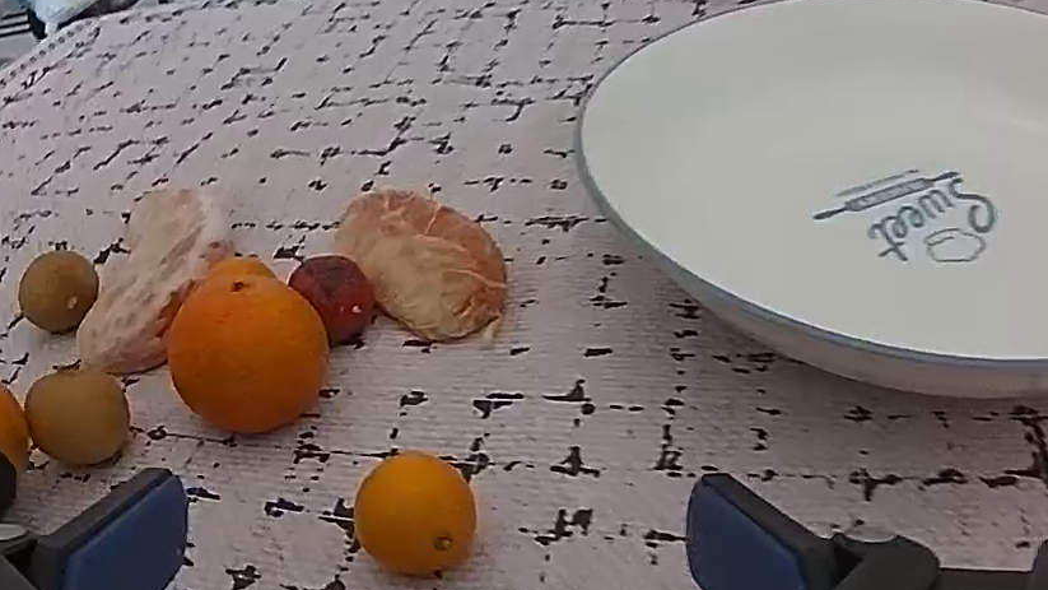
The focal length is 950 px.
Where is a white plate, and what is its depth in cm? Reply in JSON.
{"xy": [918, 193], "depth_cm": 26.3}
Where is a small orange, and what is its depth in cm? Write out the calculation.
Pixel: (417, 509)
Endpoints: (415, 453), (415, 575)
Span in the image = 575 - 453 = 122 px
True span: about 2.5 cm
Distance = focal length * true span / span in the image = 950 * 2.5 / 122 = 19.5 cm
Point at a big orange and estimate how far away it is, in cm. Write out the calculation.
Pixel: (247, 348)
Endpoints: (167, 352), (327, 352)
Span in the image = 327 - 167 = 160 px
True span: about 4.1 cm
Distance = focal length * true span / span in the image = 950 * 4.1 / 160 = 24.3 cm
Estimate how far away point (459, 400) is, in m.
0.234
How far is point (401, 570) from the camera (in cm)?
18.6
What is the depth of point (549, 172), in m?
0.317
